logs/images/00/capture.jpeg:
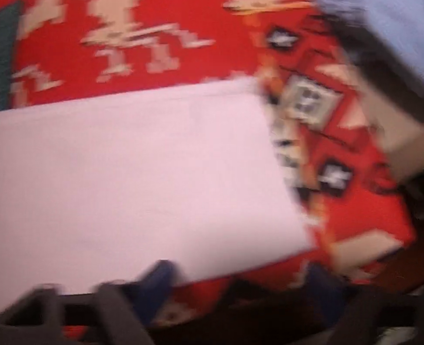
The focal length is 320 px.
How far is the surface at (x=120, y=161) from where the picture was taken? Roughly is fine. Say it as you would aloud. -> Two hundred eleven millimetres
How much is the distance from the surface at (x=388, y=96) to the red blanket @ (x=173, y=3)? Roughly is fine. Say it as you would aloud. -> Two hundred thirty-three millimetres
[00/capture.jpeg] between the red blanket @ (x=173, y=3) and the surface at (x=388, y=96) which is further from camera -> The surface at (x=388, y=96)
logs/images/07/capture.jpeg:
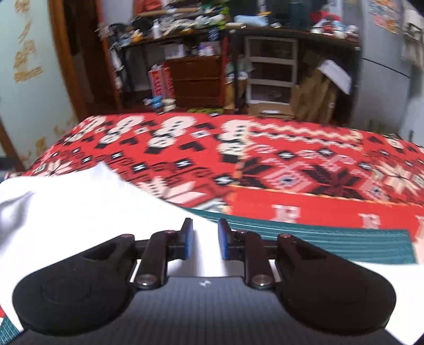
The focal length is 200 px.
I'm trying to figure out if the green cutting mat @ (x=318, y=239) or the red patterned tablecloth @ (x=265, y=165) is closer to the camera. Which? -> The green cutting mat
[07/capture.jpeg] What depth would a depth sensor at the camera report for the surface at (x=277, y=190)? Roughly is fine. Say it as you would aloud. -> Two hundred thirty-two millimetres
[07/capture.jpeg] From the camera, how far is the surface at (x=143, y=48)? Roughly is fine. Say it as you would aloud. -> One thousand eight hundred sixty-four millimetres
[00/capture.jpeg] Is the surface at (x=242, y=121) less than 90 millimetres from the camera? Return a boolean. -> False
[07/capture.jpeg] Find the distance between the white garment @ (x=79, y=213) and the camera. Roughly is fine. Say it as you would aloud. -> Two hundred seven millimetres
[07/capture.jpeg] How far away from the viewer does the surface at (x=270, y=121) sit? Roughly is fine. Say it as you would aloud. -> Three hundred seventy-five millimetres
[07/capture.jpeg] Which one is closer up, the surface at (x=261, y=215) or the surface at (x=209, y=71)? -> The surface at (x=261, y=215)
